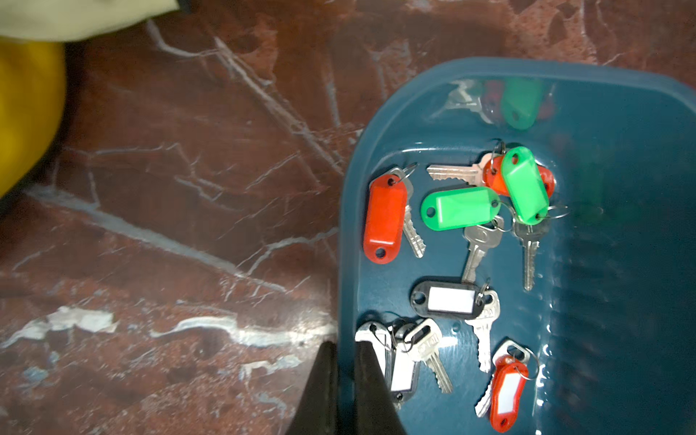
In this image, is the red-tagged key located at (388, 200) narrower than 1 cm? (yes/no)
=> No
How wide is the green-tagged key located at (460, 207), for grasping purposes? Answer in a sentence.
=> That'd be about 2.2 cm.
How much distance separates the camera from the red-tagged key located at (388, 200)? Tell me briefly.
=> 13.8 cm.
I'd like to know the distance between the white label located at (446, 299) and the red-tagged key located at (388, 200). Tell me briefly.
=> Straight line: 6.9 cm.
